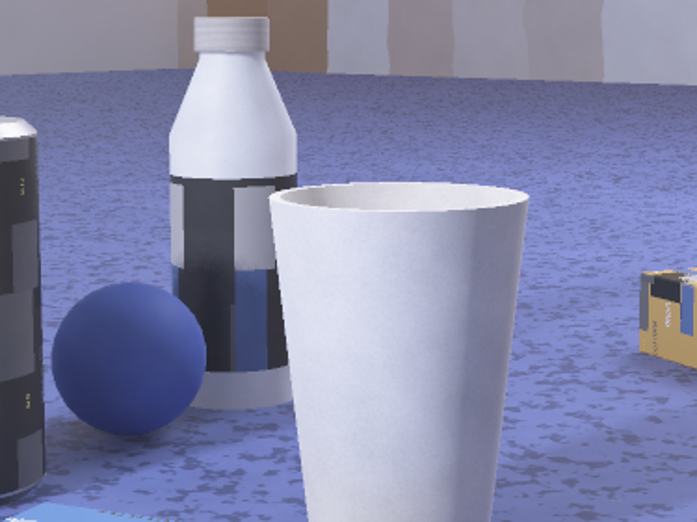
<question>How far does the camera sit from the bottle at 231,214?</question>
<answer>about 25.8 in</answer>
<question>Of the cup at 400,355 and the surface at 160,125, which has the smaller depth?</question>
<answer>the cup at 400,355</answer>
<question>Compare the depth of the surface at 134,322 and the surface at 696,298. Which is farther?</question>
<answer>the surface at 696,298</answer>
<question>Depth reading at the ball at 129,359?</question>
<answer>about 23.6 in</answer>
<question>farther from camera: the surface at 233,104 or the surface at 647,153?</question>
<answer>the surface at 647,153</answer>
